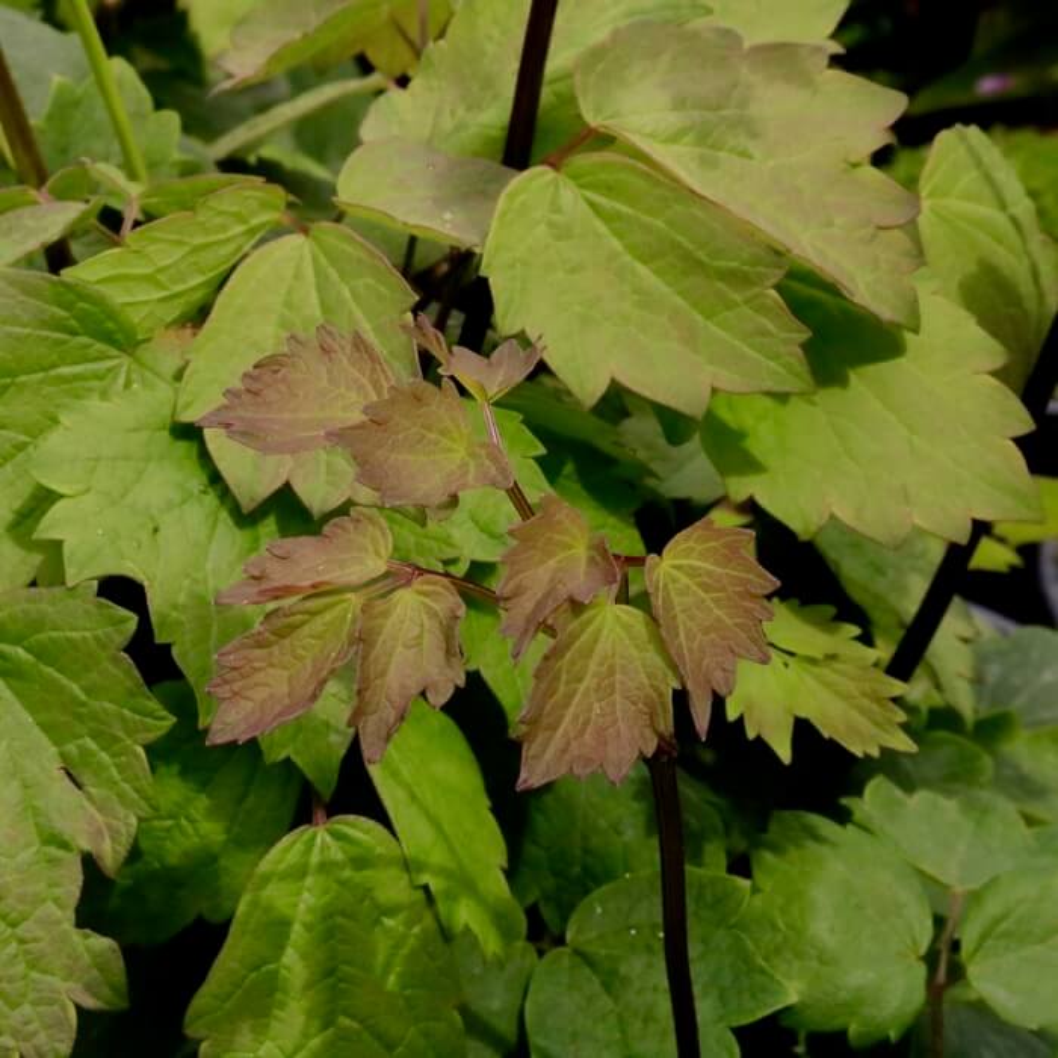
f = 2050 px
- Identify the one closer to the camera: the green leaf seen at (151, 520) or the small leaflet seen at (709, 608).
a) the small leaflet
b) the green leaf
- a
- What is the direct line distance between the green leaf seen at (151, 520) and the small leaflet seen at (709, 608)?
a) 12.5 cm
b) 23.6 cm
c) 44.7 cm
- a
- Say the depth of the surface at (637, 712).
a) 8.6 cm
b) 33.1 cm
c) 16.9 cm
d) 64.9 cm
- b
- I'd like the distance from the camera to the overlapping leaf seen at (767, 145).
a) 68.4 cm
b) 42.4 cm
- b
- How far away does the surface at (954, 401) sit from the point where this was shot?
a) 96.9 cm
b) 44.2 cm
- b
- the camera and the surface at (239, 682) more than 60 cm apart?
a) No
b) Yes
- a
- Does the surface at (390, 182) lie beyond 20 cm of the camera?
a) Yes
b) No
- a
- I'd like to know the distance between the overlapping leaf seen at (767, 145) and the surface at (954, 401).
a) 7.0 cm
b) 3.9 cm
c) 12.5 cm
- a
